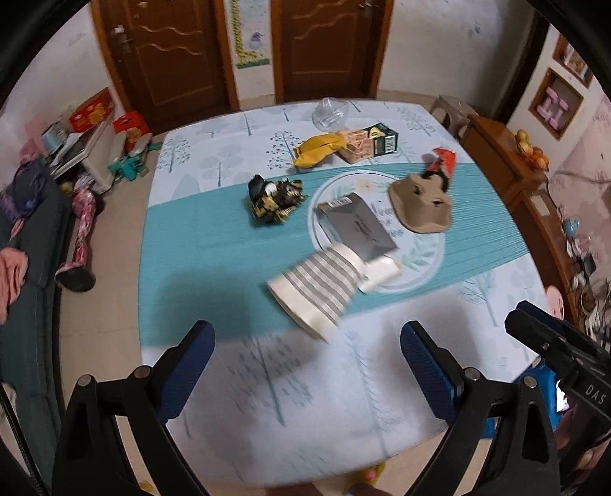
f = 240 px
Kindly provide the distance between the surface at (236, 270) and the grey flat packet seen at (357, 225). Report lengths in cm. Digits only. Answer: 16.2
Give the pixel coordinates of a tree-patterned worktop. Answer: (306, 401)
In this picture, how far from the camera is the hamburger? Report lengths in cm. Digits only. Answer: hamburger not found
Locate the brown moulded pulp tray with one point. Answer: (421, 206)
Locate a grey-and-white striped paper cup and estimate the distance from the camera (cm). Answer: (313, 290), 22.6 centimeters
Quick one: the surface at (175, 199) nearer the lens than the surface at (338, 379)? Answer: no
